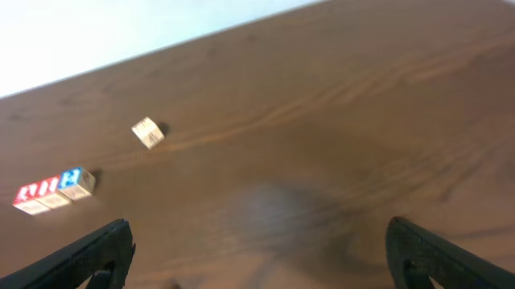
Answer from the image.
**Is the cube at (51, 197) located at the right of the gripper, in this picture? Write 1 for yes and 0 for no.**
0

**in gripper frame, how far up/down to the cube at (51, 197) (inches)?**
5.6 inches down

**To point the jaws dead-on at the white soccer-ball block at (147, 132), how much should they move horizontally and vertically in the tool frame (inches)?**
6.4 inches left, 3.0 inches down

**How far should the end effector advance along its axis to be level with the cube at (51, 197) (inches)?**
8.4 inches

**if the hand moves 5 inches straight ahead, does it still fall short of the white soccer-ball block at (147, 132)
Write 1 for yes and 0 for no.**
1

